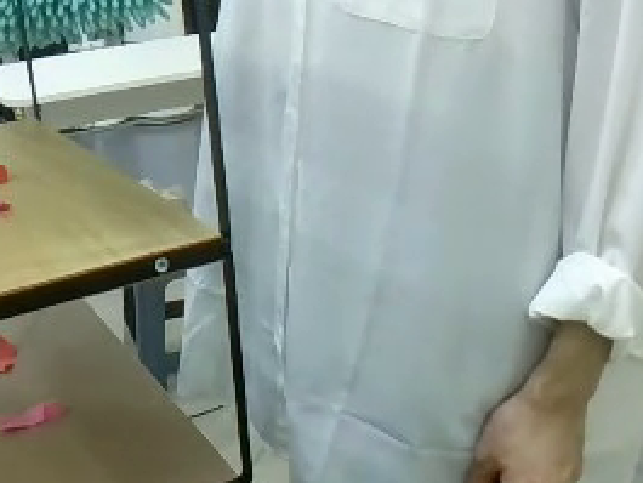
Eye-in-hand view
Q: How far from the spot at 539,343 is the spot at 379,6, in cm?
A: 24.3
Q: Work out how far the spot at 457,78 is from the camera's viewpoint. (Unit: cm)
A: 54.4
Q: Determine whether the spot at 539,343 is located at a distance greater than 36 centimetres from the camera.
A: yes
